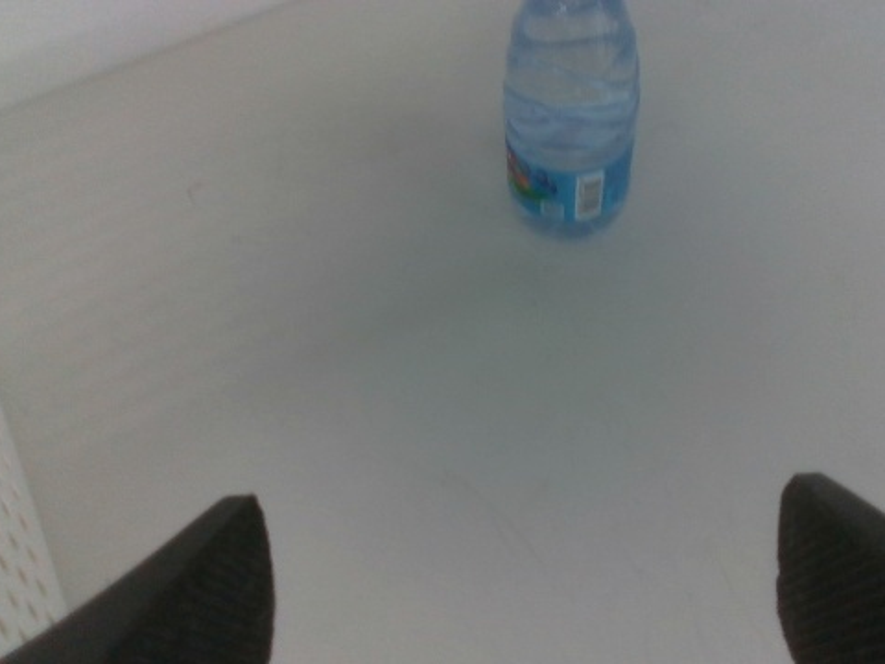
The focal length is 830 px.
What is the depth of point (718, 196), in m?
0.466
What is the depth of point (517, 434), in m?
0.399
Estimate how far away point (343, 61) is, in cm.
54.3
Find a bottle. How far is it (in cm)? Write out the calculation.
Position in the image: (572, 67)
Edges: (506, 118), (635, 118)
Span in pixels = 635 - 506 = 129 px
Actual span ≈ 6.1 cm
Depth = focal length × actual span / span in pixels = 830 × 6.1 / 129 = 39.2 cm
